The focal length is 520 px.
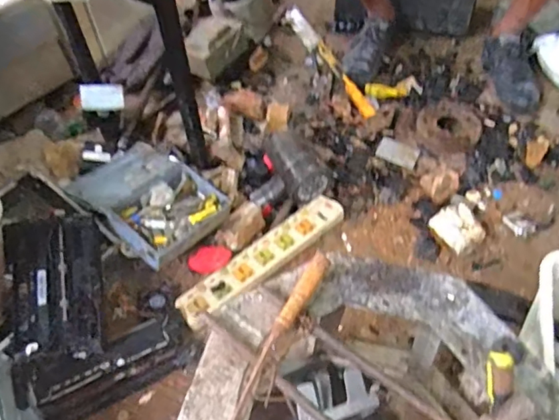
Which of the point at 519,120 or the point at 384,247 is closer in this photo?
the point at 384,247

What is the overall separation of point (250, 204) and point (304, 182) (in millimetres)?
129

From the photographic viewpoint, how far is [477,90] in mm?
1392

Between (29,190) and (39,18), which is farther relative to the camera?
(39,18)

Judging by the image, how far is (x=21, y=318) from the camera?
919 mm

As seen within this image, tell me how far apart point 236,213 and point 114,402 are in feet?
1.434

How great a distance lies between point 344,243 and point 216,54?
2.086ft

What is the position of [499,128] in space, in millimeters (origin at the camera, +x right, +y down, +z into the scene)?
(534, -197, 1268)

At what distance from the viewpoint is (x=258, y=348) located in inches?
24.02

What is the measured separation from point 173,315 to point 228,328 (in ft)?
1.266

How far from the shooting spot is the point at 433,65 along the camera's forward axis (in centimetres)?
145.8

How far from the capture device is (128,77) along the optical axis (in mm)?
1408

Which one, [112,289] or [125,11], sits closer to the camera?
[112,289]

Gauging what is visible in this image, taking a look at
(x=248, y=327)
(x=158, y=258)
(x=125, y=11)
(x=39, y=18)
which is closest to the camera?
(x=248, y=327)

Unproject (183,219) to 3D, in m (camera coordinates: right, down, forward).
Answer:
(-0.194, 0.018, 1.064)

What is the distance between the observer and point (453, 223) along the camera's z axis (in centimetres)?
107.8

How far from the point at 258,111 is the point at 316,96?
0.167m

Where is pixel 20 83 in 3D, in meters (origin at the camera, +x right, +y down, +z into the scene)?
(-0.663, -0.322, 1.340)

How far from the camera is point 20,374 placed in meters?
0.884

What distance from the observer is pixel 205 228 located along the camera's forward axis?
108.7 cm

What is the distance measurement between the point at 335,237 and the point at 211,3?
2.872 ft

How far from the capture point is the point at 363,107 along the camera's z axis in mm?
1309

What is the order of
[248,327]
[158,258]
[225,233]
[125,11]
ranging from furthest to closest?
[125,11], [225,233], [158,258], [248,327]
